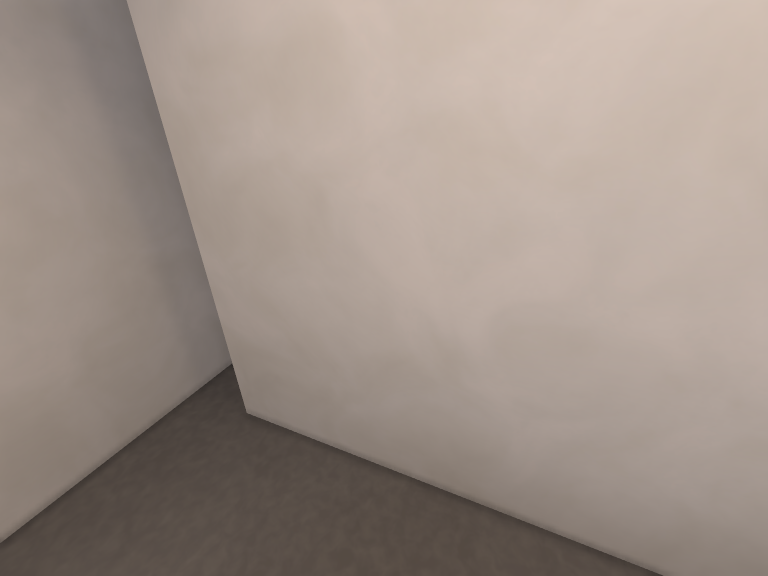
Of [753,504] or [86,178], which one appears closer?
[753,504]

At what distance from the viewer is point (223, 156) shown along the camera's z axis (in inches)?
40.53

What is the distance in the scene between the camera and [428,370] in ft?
3.441

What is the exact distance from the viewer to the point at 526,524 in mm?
1145

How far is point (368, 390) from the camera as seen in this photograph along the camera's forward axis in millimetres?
1201

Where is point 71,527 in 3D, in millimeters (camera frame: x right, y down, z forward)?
(-1071, 821, 1190)

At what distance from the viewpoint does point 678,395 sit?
77.5 centimetres

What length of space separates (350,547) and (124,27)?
1946 mm

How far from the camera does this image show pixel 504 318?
87.2 centimetres

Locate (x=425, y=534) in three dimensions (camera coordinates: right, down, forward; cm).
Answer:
(13.5, 80.2, 112.9)

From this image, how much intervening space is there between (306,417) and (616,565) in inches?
44.34

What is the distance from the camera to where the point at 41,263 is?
1.136 metres

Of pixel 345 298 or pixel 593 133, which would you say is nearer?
pixel 593 133

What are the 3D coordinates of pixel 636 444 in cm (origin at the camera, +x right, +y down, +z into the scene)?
(63.1, 39.1, 86.7)

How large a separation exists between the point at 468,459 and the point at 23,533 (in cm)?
152.6

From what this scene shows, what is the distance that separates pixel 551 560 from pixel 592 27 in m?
1.356

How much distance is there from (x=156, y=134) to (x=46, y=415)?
43.76 inches

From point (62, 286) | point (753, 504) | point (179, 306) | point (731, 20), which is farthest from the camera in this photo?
point (179, 306)

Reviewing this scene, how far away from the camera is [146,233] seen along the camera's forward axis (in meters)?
1.423

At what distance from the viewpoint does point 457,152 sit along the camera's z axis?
2.469ft

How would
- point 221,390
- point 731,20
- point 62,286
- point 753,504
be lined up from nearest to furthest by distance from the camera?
1. point 731,20
2. point 753,504
3. point 62,286
4. point 221,390

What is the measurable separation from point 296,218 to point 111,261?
0.848 meters

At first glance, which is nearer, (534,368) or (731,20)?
(731,20)
